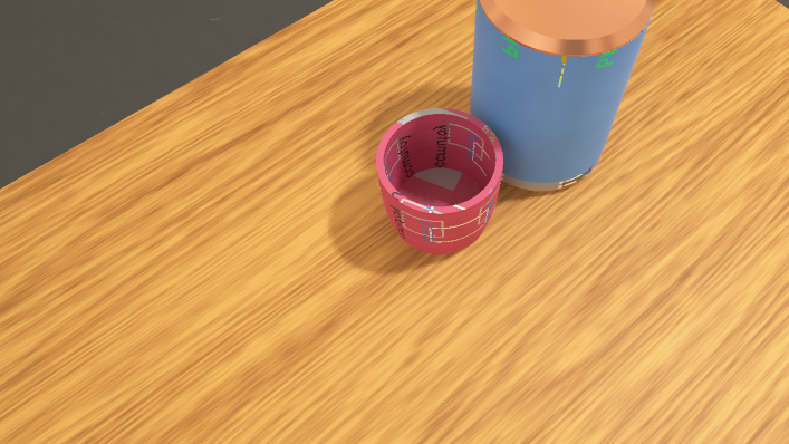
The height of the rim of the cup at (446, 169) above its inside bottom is 4 cm.
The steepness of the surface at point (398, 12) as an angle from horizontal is 0 deg.
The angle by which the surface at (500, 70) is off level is 90 deg.
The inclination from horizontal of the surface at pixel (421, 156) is 84 deg.
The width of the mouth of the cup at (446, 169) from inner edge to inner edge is 5 cm.
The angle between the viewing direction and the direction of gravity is 29 deg.
